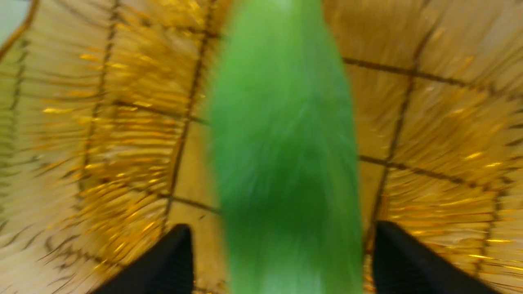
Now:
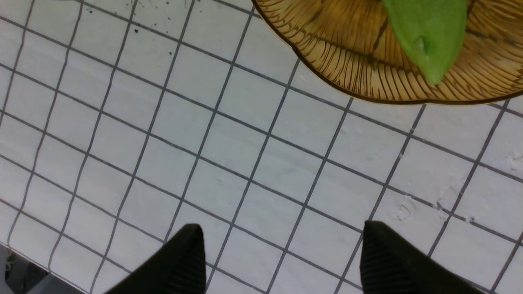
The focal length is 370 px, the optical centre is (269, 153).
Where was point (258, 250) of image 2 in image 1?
out of view
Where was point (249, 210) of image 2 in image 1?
out of view
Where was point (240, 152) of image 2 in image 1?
out of view
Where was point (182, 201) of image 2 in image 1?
out of view
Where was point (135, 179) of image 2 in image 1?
out of view
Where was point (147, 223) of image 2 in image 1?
out of view
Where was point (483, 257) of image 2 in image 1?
out of view
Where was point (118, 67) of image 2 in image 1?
out of view
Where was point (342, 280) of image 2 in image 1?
out of view
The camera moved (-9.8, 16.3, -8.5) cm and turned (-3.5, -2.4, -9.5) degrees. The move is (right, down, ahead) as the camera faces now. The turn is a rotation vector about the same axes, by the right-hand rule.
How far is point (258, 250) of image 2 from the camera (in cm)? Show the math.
In image 1: out of view, so can't triangulate
Depth by eye ≈ 30.1 cm
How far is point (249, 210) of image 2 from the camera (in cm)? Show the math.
In image 1: out of view, so can't triangulate
Depth by eye ≈ 30.1 cm
